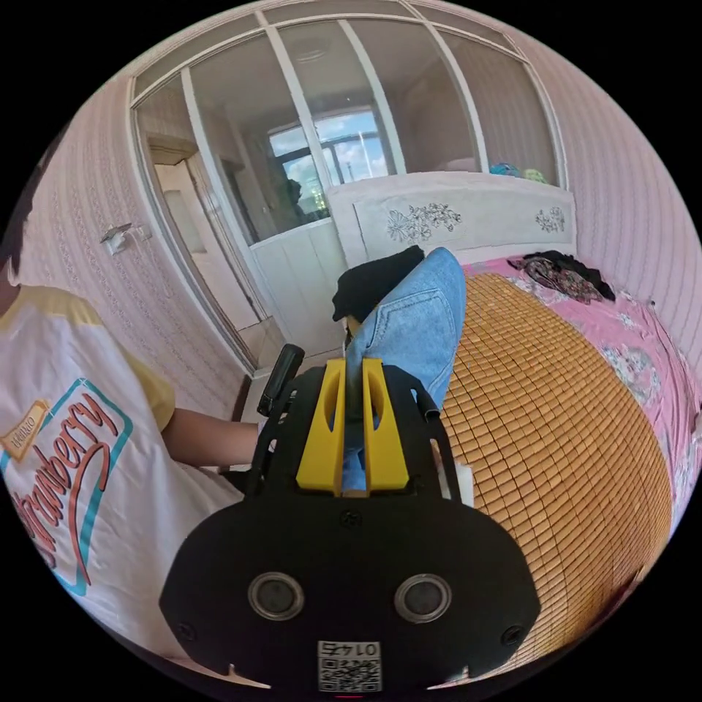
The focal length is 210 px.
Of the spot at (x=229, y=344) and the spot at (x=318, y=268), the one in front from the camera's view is the spot at (x=318, y=268).
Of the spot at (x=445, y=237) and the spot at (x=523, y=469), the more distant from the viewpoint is the spot at (x=445, y=237).
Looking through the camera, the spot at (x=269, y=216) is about 864 millimeters away.
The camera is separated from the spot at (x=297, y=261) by 1037 millimeters.
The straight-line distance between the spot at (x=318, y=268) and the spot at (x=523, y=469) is 1197 millimeters.
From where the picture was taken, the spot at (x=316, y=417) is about 80 millimeters away.
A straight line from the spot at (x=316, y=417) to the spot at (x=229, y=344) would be 1547 millimeters long.
